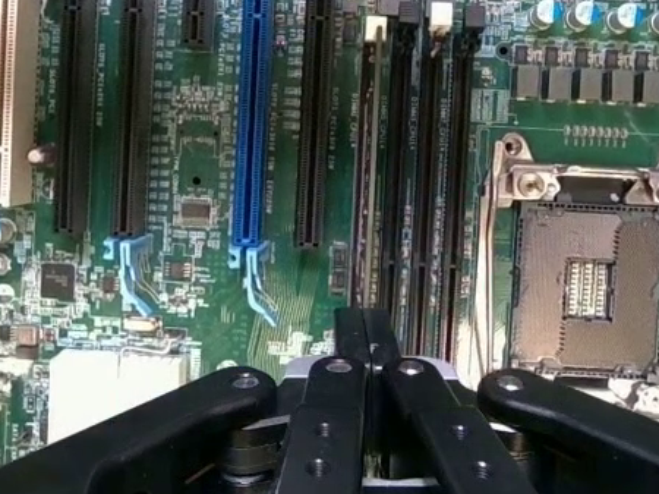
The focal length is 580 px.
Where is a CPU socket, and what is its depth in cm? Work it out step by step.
Position in the image: (587, 282)
Edges: (583, 375), (590, 206)
Span in pixels = sqrt((590 - 583)^2 + (375 - 206)^2) = 169 px
Real span ≈ 5.7 cm
Depth = focal length * real span / span in pixels = 580 * 5.7 / 169 = 19.6 cm
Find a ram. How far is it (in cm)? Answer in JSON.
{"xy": [363, 169], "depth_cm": 19.5}
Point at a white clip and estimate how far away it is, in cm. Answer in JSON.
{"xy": [374, 28], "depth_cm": 17.6}
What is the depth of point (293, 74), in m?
0.197
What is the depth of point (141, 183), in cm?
19.5
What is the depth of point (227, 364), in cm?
20.0
